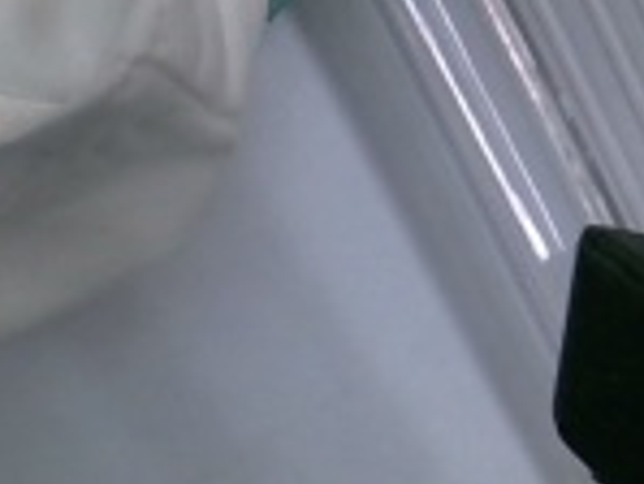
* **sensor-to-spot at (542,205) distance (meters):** 0.236
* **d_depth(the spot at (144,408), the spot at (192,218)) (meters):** 0.066
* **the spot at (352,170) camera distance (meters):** 0.227
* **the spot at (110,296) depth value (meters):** 0.223
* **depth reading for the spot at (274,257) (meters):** 0.229
